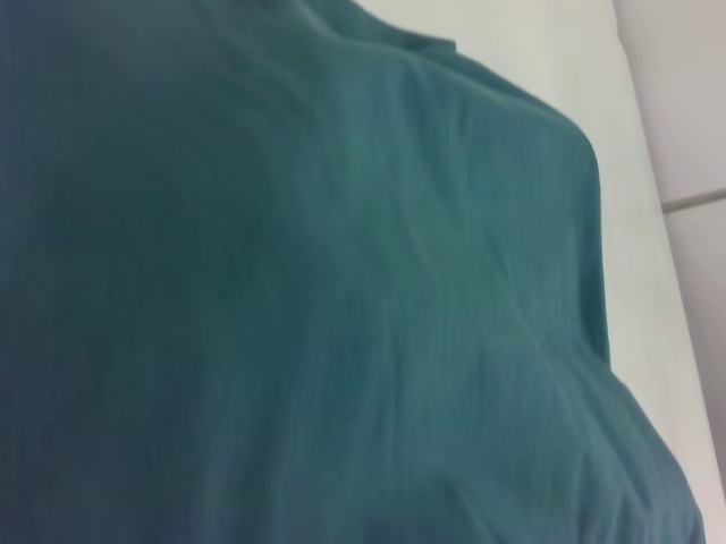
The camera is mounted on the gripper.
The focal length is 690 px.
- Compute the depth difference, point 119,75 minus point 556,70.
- approximately -33.4 cm
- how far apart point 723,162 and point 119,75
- approximately 68.1 cm
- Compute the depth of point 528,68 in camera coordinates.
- approximately 43.3 cm
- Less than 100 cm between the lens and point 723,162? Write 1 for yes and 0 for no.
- 1
